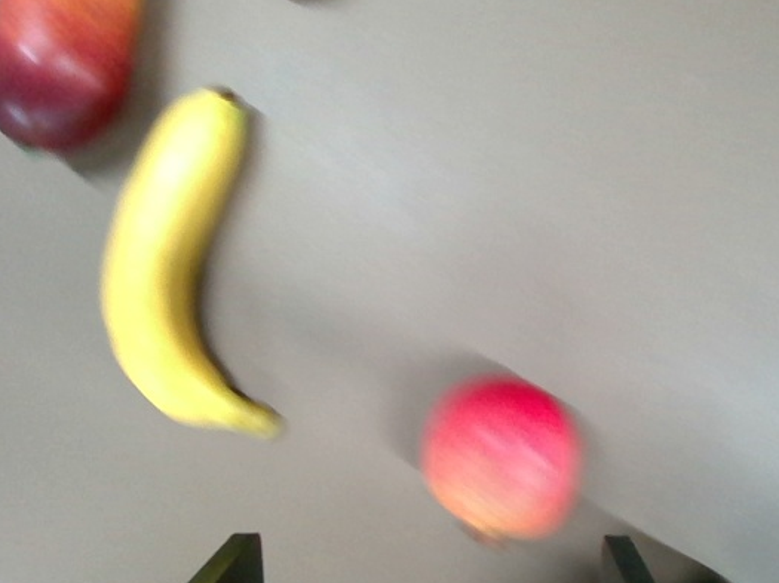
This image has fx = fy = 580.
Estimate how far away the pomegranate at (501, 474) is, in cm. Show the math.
Physical size ≈ 8.0 cm
Opposite edges: (501, 377), (501, 540)
Size in the image = 540 − 377 = 163 px
Distance from the camera = focal length × physical size / size in the image = 580 × 8.0 / 163 = 28.5 cm
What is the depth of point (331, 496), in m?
0.34
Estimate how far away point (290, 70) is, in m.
0.33
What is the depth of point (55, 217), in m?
0.34
